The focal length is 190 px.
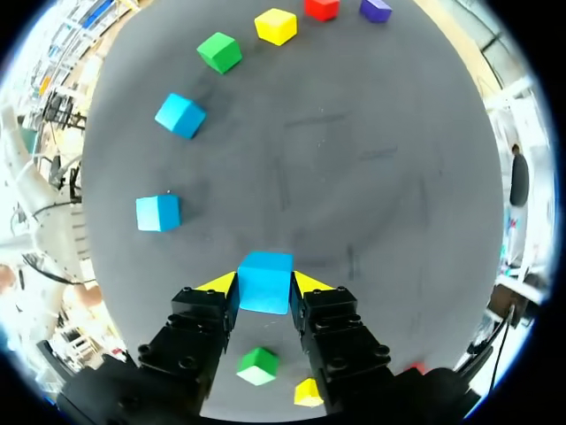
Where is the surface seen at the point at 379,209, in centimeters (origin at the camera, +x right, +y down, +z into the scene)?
(9.1, 0.2, 13.8)

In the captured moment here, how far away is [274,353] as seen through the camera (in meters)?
0.157

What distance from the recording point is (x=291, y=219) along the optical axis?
0.488ft

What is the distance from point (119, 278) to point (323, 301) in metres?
0.270

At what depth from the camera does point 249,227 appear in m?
0.154

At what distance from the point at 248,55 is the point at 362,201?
182mm

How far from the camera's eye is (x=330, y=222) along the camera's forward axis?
5.69 inches

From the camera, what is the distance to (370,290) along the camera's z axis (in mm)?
141

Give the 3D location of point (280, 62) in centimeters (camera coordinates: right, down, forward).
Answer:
(0.9, -14.0, 14.2)

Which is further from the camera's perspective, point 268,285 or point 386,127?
point 386,127

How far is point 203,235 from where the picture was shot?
0.160 metres

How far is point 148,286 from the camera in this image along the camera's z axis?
0.176m

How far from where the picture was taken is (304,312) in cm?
7.2

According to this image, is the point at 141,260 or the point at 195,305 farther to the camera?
the point at 141,260

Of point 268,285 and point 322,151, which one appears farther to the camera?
point 322,151

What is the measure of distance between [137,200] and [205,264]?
87mm

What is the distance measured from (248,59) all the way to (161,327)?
1.099 feet

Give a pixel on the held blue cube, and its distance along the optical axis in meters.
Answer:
(263, 280), 0.099 meters
